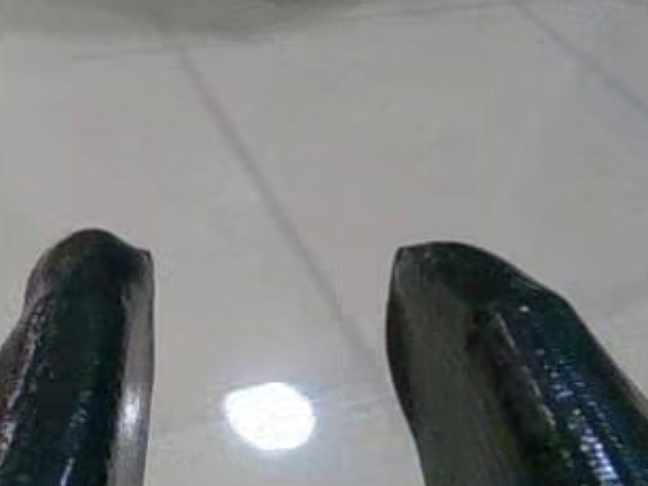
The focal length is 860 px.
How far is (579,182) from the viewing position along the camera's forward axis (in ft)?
3.09

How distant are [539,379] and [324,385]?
66.2 centimetres

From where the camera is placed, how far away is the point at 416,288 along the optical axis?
0.10 m

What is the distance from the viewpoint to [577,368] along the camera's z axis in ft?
0.23

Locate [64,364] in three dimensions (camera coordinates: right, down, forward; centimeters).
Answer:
(-2.0, 1.0, 6.6)

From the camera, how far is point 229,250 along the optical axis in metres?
0.81

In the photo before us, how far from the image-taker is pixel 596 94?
41.82 inches

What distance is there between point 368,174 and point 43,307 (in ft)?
2.75

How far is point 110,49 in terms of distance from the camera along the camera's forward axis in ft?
3.24

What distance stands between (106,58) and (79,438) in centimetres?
96.8

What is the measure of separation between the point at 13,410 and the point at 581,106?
40.94 inches

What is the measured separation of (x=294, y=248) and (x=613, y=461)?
0.76 meters

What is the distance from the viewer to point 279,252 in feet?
2.68

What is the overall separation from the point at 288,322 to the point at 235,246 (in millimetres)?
98

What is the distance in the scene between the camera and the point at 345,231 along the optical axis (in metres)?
0.85

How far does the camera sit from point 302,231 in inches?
33.04

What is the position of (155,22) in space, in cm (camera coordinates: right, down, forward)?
(-21.0, -27.5, 104.2)

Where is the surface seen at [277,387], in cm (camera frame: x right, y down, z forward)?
(-4.0, 11.9, 71.3)
